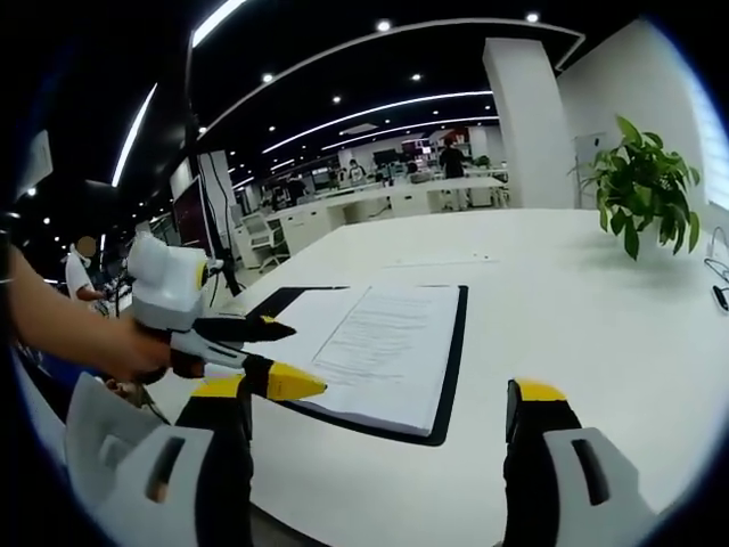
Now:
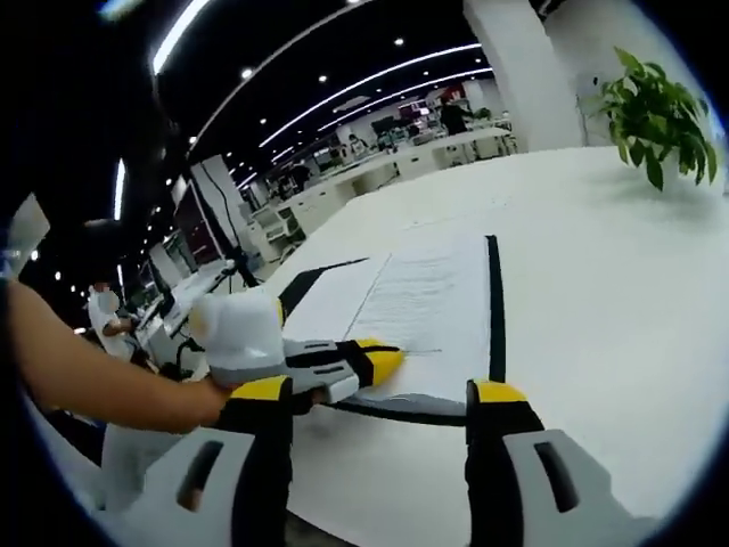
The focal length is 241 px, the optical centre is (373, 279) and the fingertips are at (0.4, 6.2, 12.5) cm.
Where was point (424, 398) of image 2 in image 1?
[380, 417]
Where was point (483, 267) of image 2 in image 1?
[451, 314]
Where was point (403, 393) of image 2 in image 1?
[362, 410]
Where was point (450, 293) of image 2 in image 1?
[417, 332]
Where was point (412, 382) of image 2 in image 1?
[370, 403]
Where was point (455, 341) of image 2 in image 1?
[414, 375]
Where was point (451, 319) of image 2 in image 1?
[414, 355]
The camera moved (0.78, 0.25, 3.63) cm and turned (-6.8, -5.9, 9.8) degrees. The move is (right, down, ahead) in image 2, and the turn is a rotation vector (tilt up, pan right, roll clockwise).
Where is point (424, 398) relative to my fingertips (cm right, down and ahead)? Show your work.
In image 1: (380, 417)
Lens distortion: too large to triangulate
Depth ≈ 19.3 cm
Right of the camera ≈ 4.5 cm
Down from the camera ≈ 10.5 cm
From the fingertips = (right, down, depth) − fingertips = (4.5, 10.5, 19.3) − (0.4, 6.2, 12.5) = (4.1, 4.3, 6.8) cm
Between the fingers? no
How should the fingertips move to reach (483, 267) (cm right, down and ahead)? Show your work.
In image 1: (451, 314)
Lens distortion: small
Without the rotation = (451, 314) rotated by (6.8, 5.9, -9.8) degrees = (481, 270)
Disparity in y = 270 − 267 = 3 px, too small to triangulate
Depth ≈ 31.1 cm
Right of the camera ≈ 15.3 cm
Down from the camera ≈ -1.7 cm
From the fingertips = (right, down, depth) − fingertips = (15.3, -1.7, 31.1) − (0.4, 6.2, 12.5) = (14.9, -7.9, 18.6) cm
Between the fingers? no
